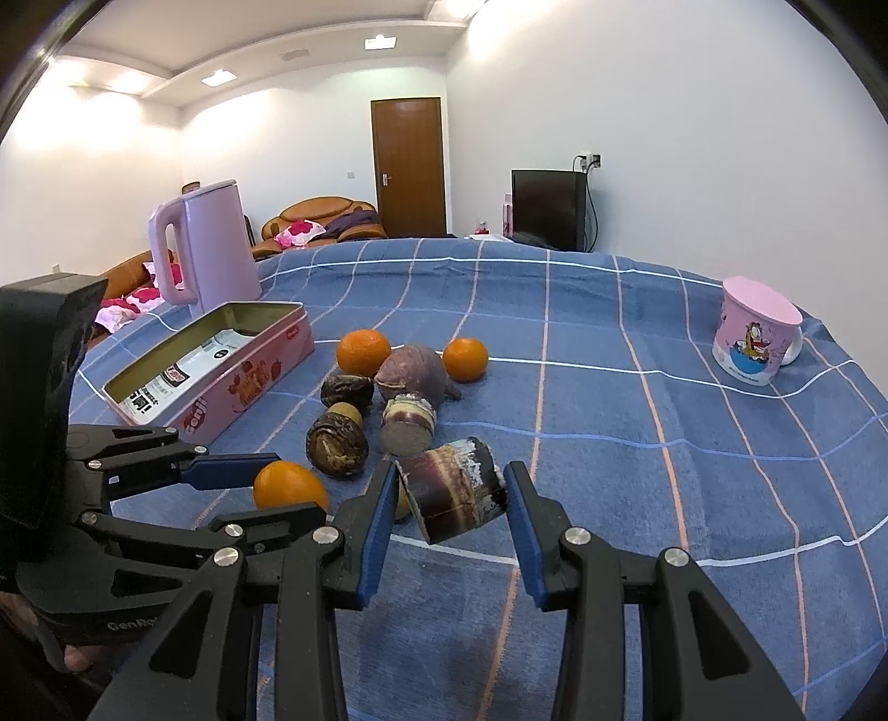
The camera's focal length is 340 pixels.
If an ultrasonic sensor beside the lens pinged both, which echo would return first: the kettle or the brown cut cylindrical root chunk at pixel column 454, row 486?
the brown cut cylindrical root chunk
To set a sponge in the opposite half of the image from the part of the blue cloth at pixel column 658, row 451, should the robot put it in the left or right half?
left
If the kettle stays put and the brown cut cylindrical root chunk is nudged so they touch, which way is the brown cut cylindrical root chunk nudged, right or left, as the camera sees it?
left
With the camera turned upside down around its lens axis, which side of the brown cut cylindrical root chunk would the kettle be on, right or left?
right
